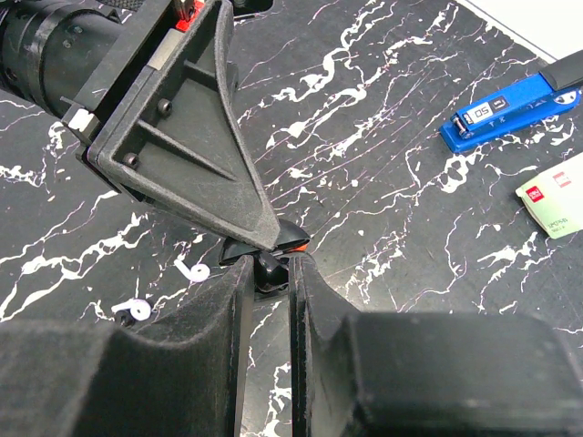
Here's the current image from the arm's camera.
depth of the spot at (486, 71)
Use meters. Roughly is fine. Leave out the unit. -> 0.38
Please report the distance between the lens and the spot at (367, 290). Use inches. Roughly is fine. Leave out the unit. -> 12
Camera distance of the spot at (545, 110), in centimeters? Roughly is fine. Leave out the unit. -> 35
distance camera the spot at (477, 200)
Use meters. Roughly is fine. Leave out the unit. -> 0.33
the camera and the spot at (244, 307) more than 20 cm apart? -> No.
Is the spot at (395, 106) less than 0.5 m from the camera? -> Yes.
